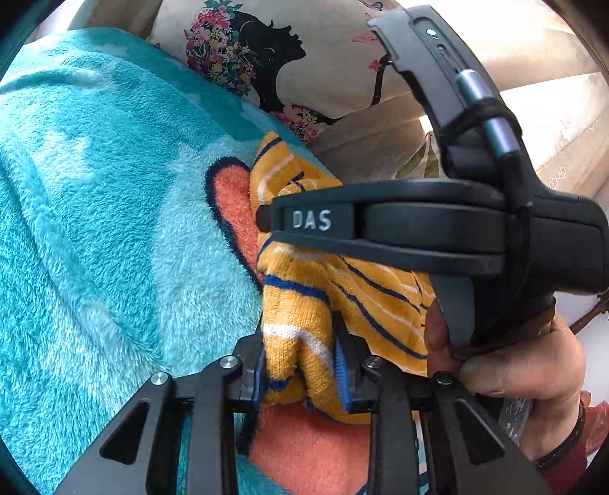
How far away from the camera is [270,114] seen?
0.900ft

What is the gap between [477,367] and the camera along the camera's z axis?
0.067m

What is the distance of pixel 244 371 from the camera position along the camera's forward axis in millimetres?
72

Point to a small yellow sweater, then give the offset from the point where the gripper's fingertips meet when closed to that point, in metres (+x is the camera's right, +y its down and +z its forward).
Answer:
(304, 305), offset (0.001, -0.015, -0.039)

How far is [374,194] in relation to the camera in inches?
1.97

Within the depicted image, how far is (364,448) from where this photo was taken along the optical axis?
123 mm

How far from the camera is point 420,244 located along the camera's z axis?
0.045 metres

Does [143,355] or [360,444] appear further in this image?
[360,444]

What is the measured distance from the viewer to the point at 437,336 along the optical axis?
82 mm

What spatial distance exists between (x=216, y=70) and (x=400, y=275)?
0.328 meters

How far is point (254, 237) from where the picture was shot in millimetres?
163

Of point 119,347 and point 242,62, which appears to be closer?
point 119,347

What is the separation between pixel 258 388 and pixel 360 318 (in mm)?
98

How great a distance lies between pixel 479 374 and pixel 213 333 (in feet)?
0.403

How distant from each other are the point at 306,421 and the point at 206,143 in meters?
0.211

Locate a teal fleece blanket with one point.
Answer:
(96, 229)

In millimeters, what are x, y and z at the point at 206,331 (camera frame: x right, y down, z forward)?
(-48, 37, 104)

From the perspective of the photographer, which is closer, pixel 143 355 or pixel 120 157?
pixel 143 355

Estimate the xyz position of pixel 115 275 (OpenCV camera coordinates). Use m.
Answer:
(-0.086, 0.009, 0.082)
